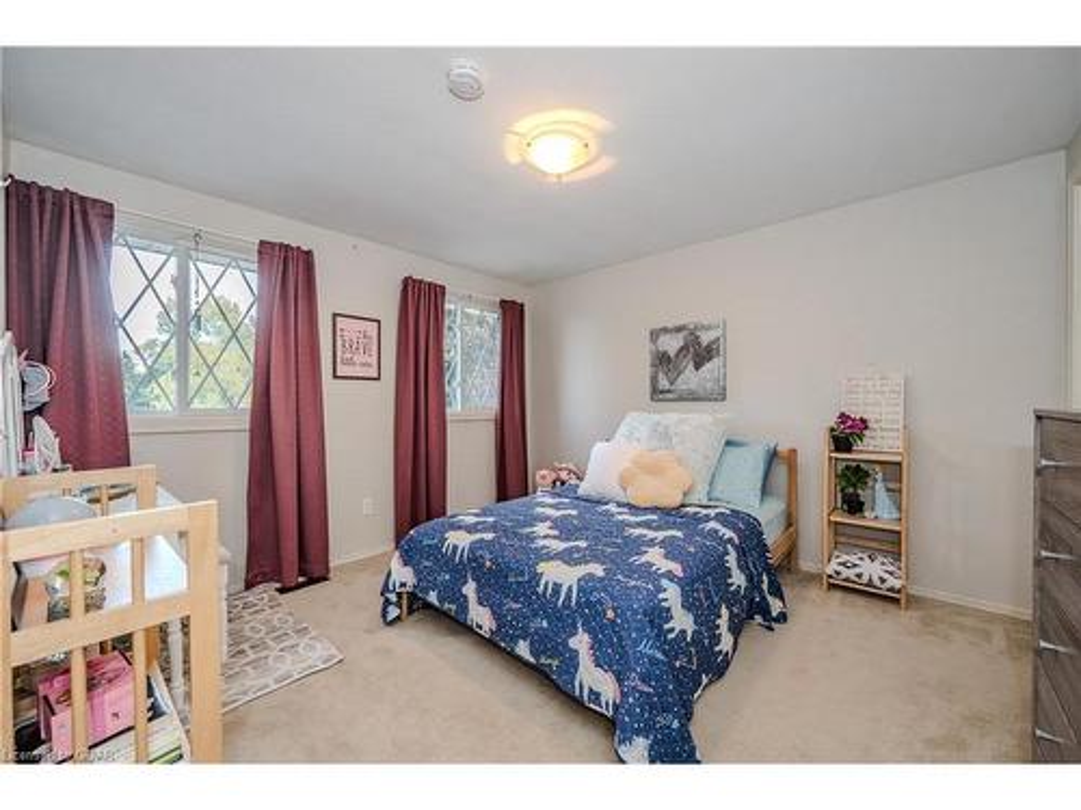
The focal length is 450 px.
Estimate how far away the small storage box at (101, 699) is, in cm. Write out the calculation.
Edge pixels: (65, 666), (65, 760)
Actual size ≈ 20.1 cm
Size in the image = 760 − 666 = 94 px
Distance = focal length × actual size / size in the image = 450 × 20.1 / 94 = 96.2 cm
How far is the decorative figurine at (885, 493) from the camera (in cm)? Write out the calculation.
Edge pixels: (881, 471), (881, 519)
Actual size ≈ 26.9 cm
Size in the image = 519 − 471 = 48 px
Distance = focal length × actual size / size in the image = 450 × 26.9 / 48 = 252.2 cm
